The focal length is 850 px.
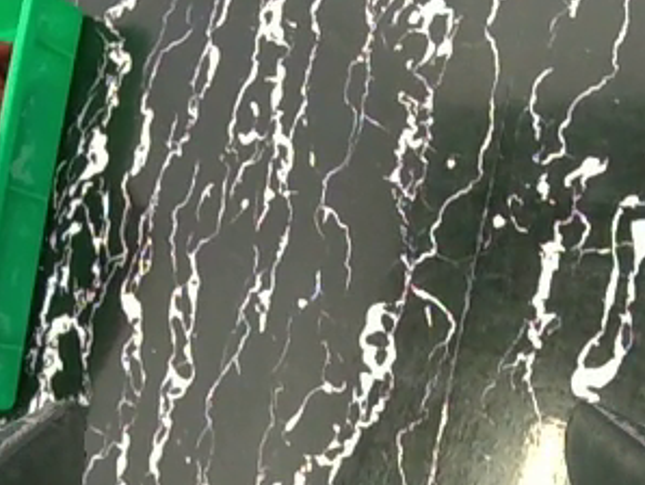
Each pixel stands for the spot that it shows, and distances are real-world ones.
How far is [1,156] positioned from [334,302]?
30.8cm

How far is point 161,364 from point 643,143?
347mm

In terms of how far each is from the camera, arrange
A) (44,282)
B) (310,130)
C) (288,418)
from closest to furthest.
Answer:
(288,418), (310,130), (44,282)

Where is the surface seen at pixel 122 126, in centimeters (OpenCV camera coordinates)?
(-15.8, -9.0, 68.1)

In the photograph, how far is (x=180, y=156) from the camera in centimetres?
63.2

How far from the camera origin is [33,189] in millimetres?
694

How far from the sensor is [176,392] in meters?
0.576

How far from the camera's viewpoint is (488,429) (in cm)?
43.9

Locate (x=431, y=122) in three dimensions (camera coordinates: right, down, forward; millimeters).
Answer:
(65, -70, 509)

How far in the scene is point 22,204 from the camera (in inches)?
26.84

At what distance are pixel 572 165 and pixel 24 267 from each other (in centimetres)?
44.3

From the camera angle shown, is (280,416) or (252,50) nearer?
(280,416)

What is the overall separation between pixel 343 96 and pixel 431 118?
71mm

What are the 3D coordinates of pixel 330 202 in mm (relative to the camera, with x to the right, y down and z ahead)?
(5, -24, 539)

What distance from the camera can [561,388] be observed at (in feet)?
1.384

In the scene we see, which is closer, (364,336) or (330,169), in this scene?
(364,336)

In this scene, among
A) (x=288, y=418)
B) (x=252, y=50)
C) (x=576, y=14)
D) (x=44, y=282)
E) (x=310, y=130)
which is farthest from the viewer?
(x=44, y=282)

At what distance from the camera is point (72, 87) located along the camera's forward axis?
0.734 m

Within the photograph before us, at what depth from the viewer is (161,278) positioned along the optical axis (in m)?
0.612

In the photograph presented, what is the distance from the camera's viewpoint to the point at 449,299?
18.60 inches

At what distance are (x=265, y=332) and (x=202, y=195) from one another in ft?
0.397

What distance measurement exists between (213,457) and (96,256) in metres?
0.203

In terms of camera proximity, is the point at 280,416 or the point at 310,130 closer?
the point at 280,416
